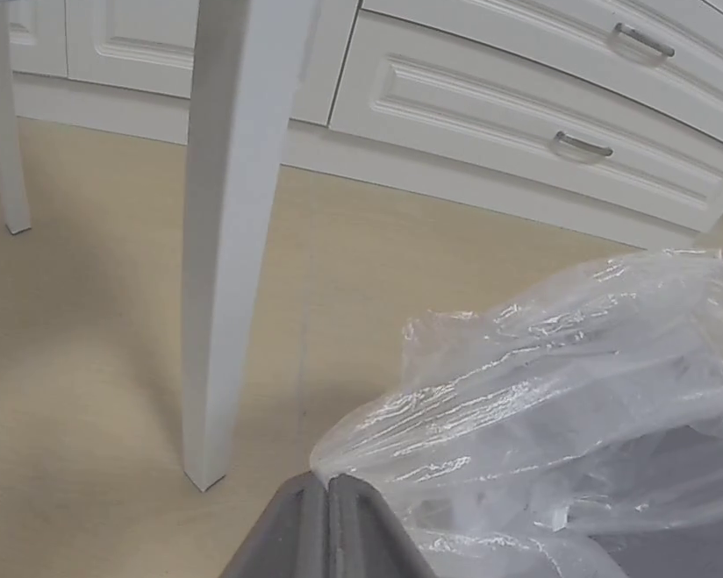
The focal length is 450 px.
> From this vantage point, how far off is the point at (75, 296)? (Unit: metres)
0.41 metres
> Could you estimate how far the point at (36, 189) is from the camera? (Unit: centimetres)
49 centimetres
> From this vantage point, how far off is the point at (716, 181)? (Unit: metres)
0.71 metres
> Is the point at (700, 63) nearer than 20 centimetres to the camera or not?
no
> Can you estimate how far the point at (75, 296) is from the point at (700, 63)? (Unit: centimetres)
89 centimetres
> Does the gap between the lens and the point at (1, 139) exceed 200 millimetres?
yes
